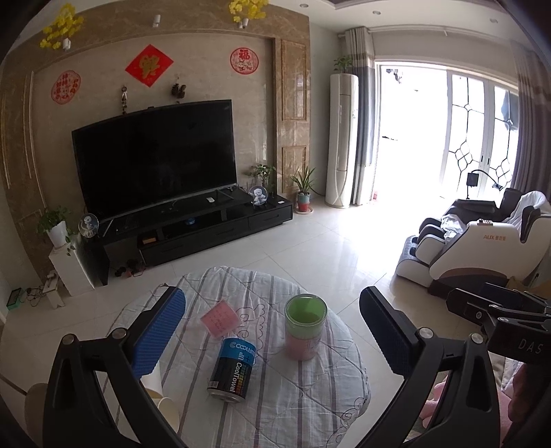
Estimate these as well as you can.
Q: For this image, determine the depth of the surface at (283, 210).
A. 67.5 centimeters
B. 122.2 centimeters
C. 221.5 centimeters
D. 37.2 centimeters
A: C.
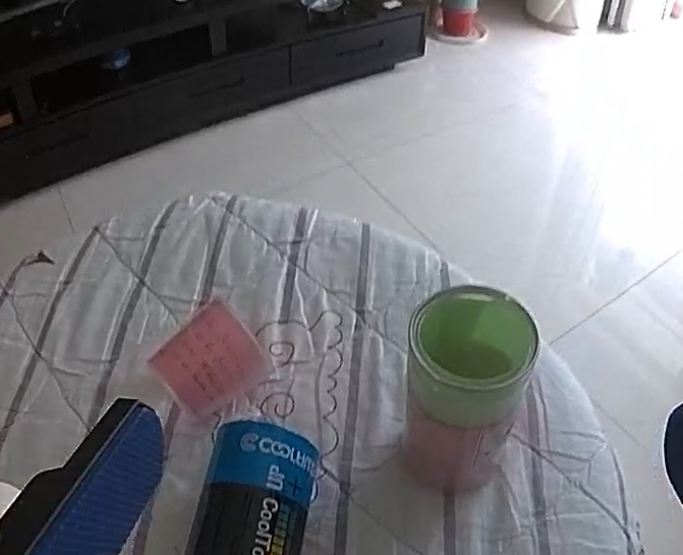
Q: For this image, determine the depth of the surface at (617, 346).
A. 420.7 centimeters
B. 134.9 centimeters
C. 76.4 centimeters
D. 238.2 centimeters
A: B.
